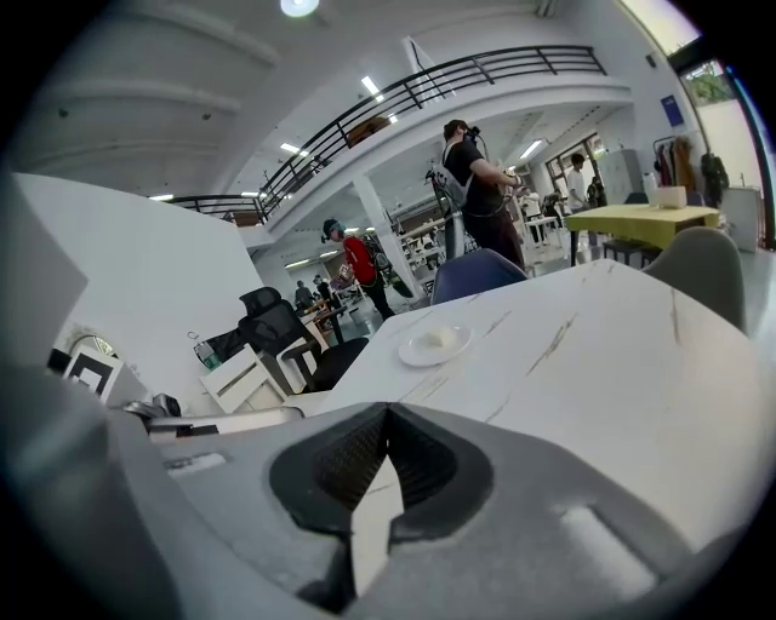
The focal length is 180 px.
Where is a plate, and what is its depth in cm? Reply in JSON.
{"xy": [416, 351], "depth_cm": 34.8}
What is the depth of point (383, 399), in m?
0.268
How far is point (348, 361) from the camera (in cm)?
112.1
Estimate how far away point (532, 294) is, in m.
0.344
